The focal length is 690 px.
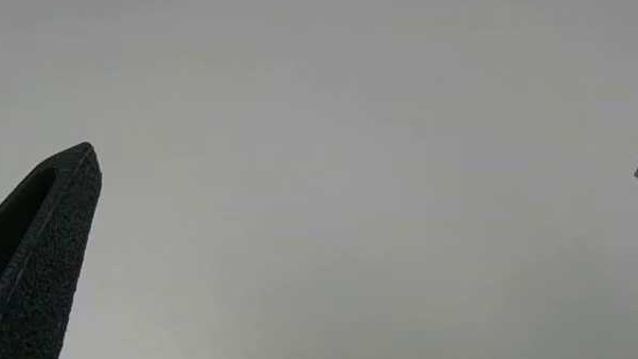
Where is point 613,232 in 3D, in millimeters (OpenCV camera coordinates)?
(128, 23, 297)

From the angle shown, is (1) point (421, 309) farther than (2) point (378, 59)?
No

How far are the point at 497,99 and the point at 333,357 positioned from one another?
0.17 m

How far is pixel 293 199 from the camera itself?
12.41 inches

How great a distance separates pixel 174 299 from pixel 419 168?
129mm

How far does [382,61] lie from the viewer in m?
0.39

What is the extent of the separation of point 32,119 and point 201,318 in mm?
163

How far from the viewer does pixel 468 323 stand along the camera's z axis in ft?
0.88

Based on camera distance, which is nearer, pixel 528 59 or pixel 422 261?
pixel 422 261

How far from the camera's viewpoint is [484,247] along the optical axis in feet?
0.96

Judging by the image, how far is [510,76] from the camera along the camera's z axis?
37.3 centimetres

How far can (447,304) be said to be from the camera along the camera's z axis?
0.27 m

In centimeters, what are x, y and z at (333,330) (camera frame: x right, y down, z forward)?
(0.6, 5.9, 26.7)

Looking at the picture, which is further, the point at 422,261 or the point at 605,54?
the point at 605,54

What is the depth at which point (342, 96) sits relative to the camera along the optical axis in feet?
1.20

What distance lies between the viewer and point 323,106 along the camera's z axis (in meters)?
0.36

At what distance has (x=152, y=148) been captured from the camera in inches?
13.48

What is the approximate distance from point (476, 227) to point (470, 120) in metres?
0.07

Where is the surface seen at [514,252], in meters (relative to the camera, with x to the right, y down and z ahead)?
(0.083, 0.031, 0.291)

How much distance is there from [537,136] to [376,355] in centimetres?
14.8
